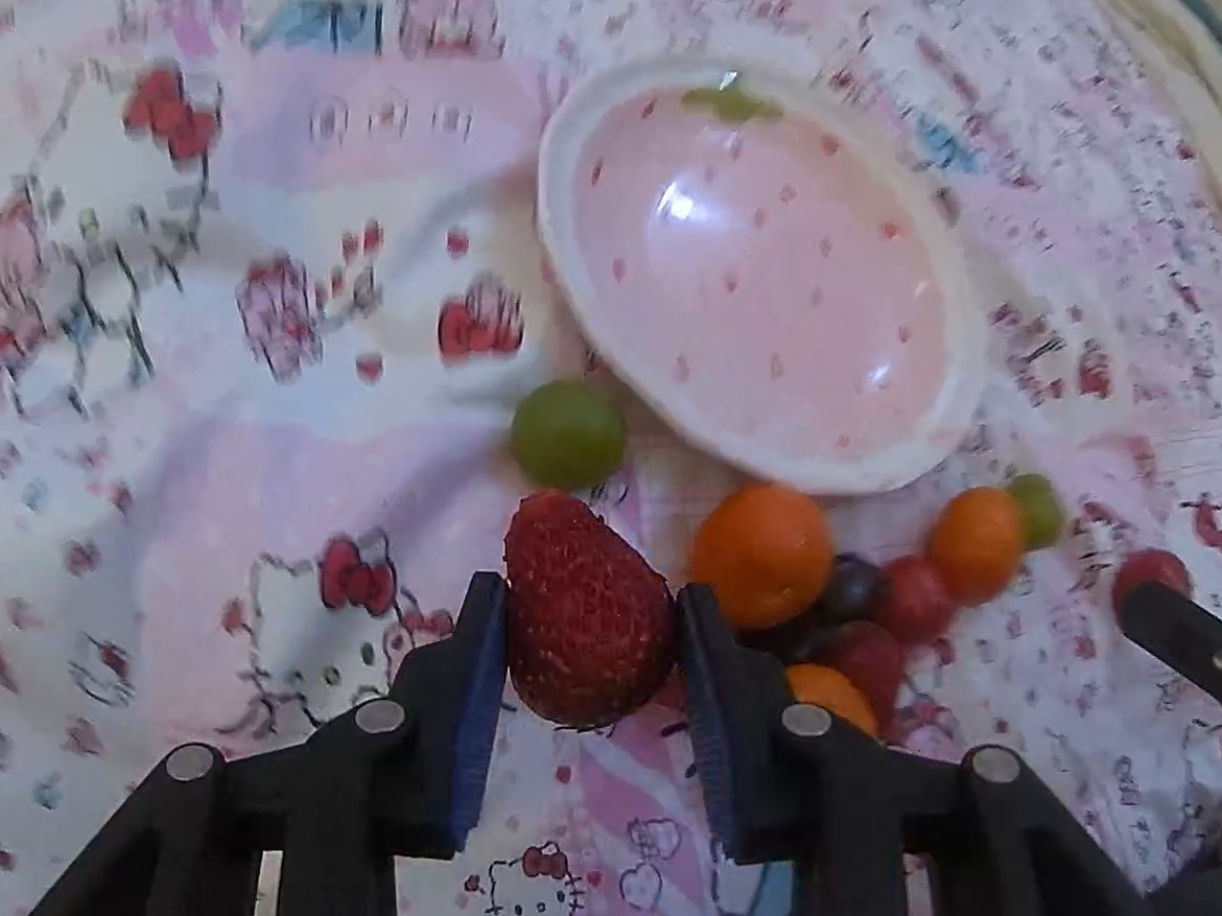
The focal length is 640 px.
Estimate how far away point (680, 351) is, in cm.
22.0
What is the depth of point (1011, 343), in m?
0.27
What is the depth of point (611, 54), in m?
0.24
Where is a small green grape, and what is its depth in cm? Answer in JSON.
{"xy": [1038, 507], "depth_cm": 21.4}
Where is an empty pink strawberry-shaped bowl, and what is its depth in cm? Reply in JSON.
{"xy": [754, 287], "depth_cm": 24.3}
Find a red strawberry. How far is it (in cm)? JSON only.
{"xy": [582, 653], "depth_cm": 10.4}
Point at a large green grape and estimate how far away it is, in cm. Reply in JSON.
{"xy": [568, 433], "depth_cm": 17.5}
